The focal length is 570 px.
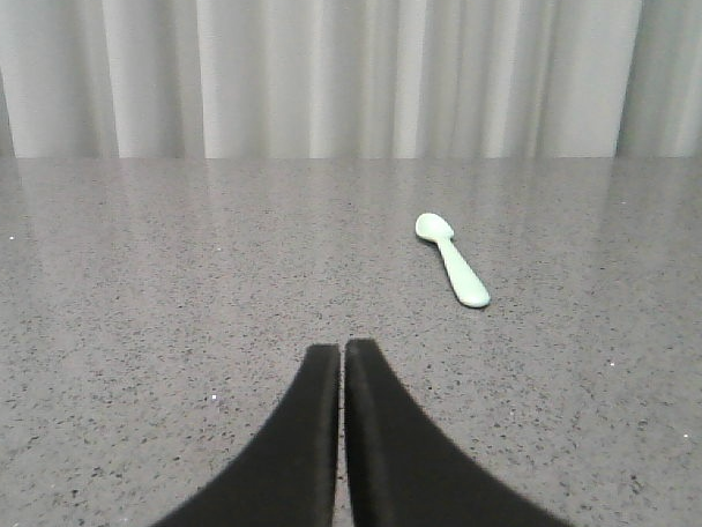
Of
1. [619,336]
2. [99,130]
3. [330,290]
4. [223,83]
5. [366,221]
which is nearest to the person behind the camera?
[619,336]

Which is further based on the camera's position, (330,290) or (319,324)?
(330,290)

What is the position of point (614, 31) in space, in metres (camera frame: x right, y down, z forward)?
(0.340, -0.299, 0.741)

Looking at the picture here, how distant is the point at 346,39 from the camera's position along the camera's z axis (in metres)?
0.748

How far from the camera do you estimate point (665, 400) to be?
314 millimetres

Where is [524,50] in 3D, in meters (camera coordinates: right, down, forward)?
(0.228, -0.280, 0.750)

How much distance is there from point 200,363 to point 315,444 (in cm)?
27.0

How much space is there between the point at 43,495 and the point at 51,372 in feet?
0.311

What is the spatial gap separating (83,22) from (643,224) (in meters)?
0.726

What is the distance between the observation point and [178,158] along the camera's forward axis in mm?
767

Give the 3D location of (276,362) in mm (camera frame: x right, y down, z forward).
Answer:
(-44, 58, 339)

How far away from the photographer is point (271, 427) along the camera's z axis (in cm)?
8.6

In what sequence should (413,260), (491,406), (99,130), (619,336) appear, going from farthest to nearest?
1. (99,130)
2. (413,260)
3. (619,336)
4. (491,406)

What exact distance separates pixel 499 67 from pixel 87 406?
0.655 m

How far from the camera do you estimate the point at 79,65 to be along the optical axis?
0.772m

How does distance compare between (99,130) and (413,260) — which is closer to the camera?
(413,260)

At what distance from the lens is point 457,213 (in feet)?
1.913

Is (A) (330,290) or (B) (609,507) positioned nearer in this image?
(B) (609,507)

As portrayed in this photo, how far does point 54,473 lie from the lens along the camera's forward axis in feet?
0.848

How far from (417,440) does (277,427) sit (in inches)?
0.80

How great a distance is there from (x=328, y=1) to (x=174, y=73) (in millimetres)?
236

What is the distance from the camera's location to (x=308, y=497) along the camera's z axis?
68 millimetres

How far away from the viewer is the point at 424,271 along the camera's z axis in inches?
17.96
